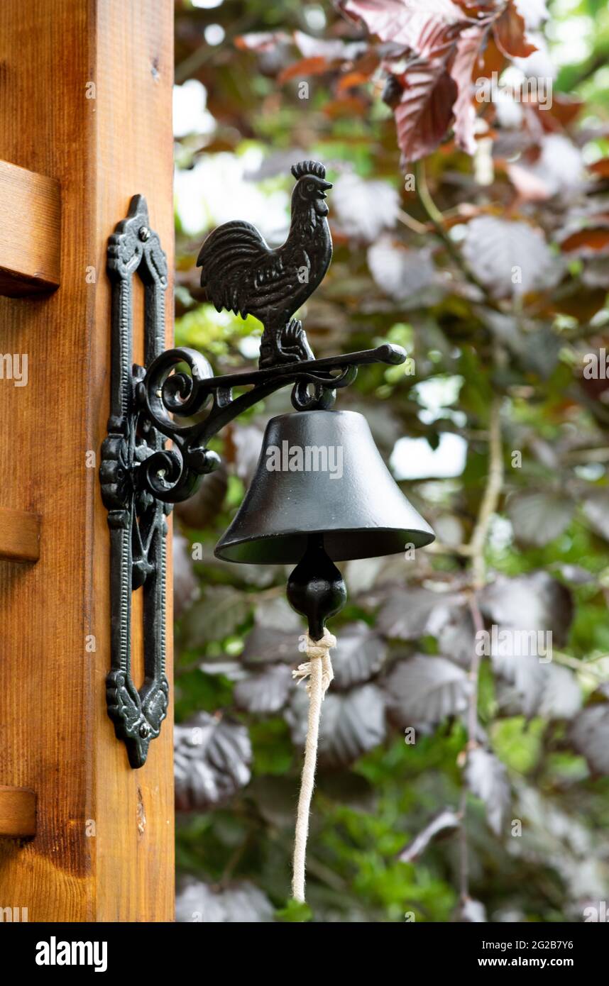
What is the longest measurement of the bell rim at x=407, y=531? 12.4 centimeters
What is the longest measurement of the white rope pull at x=316, y=697? 14.3 centimeters
What is the longest measurement of the ornate metal bracket at x=194, y=413? 34.0 centimeters
What is the longest measurement of the bell clapper at x=317, y=670? 19.7 centimeters
What is the longest measurement of the rooster figurine at x=273, y=269? 11.5 centimeters
Let's figure out how wide the rooster figurine at x=273, y=269 is. 6.7 centimeters
Compute the norm of the vector from the bell clapper at x=317, y=670 to the rooster figurine at x=273, y=269. 22.0 centimeters
